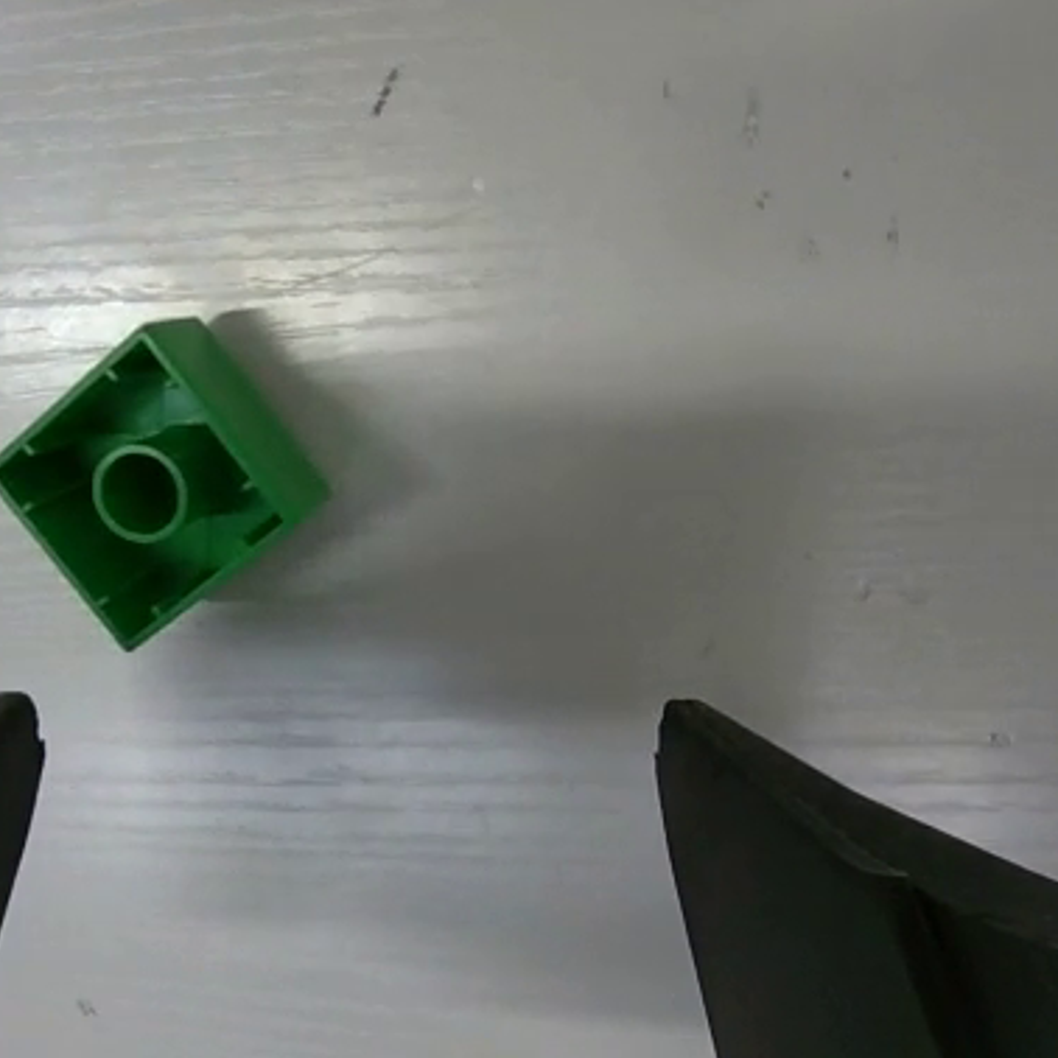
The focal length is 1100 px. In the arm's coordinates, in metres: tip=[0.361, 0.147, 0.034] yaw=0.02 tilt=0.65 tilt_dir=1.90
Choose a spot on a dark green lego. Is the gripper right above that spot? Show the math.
Dark green lego: pixel (158, 482)
Spot straight below the gripper: (377, 676)
Error right in the image ≈ -0.026 m
Error up in the image ≈ 0.032 m
Image right, in the arm's axes = (cos(yaw), sin(yaw)) = (cos(0.02), sin(0.02)) = (1.000, 0.020)
Image up, in the arm's axes = (-sin(yaw), cos(yaw)) = (-0.020, 1.000)
Move = error right × image right + error up × image up = -0.026 × (1.000, 0.020) + 0.032 × (-0.020, 1.000) = (-0.027, 0.031) m
Target = tip + move = (0.361, 0.147) + (-0.027, 0.031) = (0.334, 0.178) m
Length of the move = √((-0.027)² + 0.031²) = 0.041 m
Lined up (within 0.02 m)? 0.041 ≥ 0.02, so no
